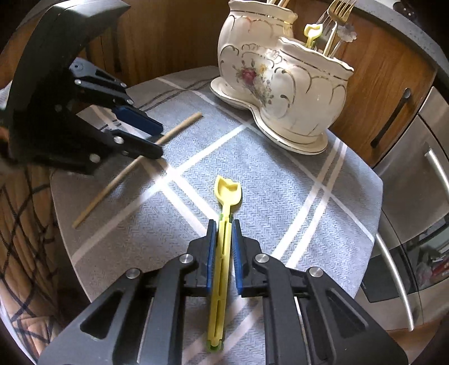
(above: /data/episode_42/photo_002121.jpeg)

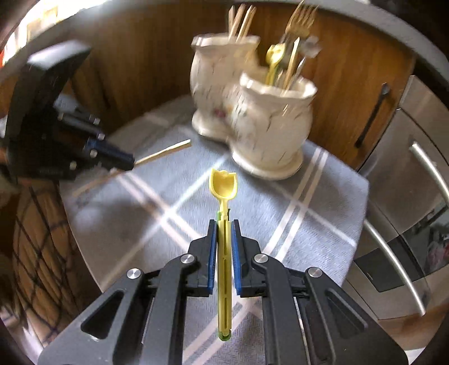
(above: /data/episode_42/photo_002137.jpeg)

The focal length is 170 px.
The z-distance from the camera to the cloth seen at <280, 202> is 8.0 in.
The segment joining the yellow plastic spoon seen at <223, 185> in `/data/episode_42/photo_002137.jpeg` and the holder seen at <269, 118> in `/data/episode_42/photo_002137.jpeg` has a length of 3.0 in.
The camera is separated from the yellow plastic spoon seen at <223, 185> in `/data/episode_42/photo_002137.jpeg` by 5.5 in.
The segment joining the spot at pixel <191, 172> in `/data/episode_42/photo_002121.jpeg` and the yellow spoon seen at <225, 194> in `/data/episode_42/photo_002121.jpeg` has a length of 1.6 in.
